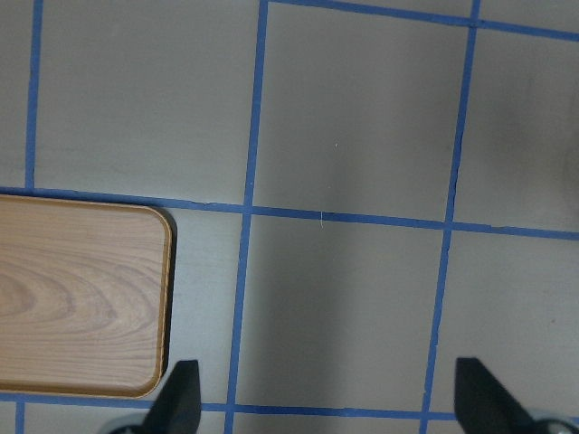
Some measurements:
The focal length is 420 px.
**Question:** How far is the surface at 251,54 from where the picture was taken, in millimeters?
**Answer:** 473 millimeters.

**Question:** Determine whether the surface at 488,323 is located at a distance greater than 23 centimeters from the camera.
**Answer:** Yes

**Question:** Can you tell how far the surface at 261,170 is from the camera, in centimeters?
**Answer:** It's roughly 48.4 centimeters from the lens.

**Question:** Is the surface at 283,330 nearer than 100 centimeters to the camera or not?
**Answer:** Yes

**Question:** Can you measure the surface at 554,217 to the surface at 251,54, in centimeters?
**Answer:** Around 41.4 centimeters.

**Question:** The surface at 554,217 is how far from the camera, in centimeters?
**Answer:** That's 51.5 centimeters.

